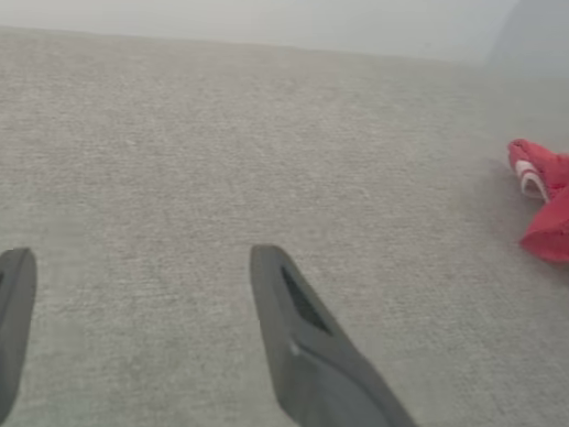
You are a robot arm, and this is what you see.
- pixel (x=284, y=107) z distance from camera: 32.0 centimetres
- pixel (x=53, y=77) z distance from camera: 28.3 centimetres
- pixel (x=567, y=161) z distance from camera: 29.1 centimetres
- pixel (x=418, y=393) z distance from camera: 19.6 centimetres
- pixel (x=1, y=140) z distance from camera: 22.4 centimetres
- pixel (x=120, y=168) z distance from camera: 23.2 centimetres
